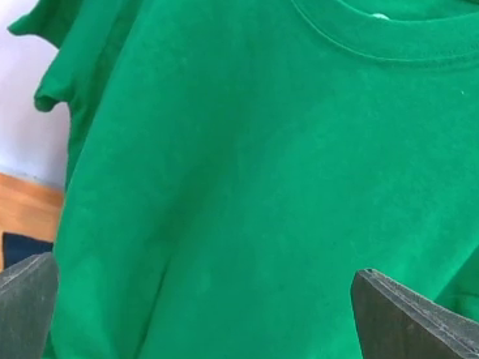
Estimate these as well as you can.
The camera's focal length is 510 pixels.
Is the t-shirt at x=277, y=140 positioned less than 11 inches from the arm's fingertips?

Yep.

